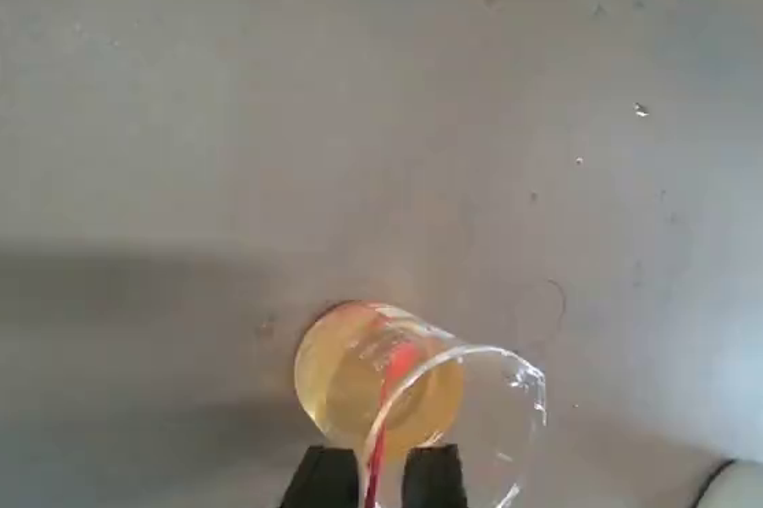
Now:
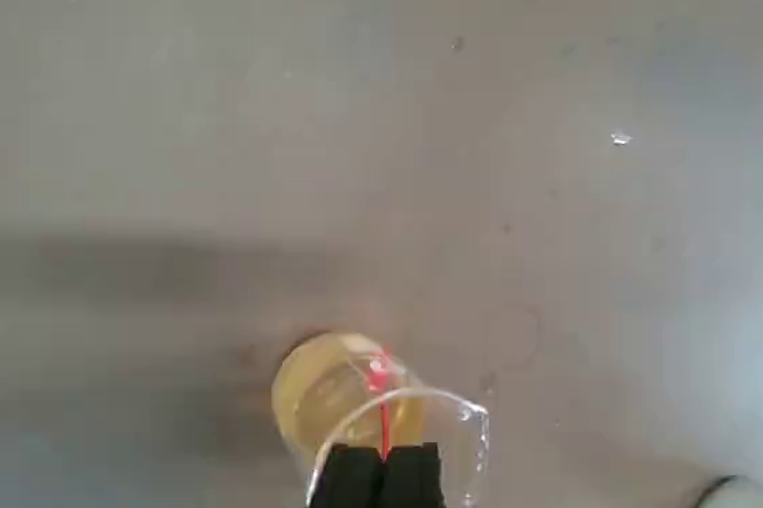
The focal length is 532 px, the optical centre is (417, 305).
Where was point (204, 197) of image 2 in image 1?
[222, 154]
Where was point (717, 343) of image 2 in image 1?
[723, 323]
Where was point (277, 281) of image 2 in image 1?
[298, 249]
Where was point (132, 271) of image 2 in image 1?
[142, 234]
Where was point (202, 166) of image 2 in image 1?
[220, 119]
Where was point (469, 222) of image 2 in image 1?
[493, 192]
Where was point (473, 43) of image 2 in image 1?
[499, 2]
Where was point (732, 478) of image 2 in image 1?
[736, 461]
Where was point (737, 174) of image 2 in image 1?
[744, 153]
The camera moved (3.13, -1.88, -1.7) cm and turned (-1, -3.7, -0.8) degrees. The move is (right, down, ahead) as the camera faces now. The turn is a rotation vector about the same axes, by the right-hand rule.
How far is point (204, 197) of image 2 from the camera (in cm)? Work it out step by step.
Match in image 1: (222, 154)
Lens distortion: small
Corrected for the turn = (222, 154) rotated by (1, 3.7, 0.8) degrees = (261, 145)
Shift in x = 261 − 204 = 57 px
Pixels from centre = 261 − 417 = -156 px
Depth = (focal length × move right − pixels from centre × move ahead) ÷ shift = (532 × 3.13 − (-156) × (-1.7)) ÷ 57 = (1665.16 − 265.2) ÷ 57 = 1399.96 ÷ 57 = 24.6 cm
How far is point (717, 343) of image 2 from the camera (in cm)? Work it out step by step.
Match in image 1: (723, 323)
Lens distortion: small
Corrected for the turn = (723, 323) rotated by (1, 3.7, 0.8) degrees = (770, 319)
Shift in x = 770 − 717 = 53 px
Pixels from centre = 770 − 417 = 353 px
Depth = (focal length × move right − pixels from centre × move ahead) ÷ shift = (532 × 3.13 − 353 × (-1.7)) ÷ 53 = (1665.16 − (-600.1)) ÷ 53 = 2265.26 ÷ 53 = 42.7 cm
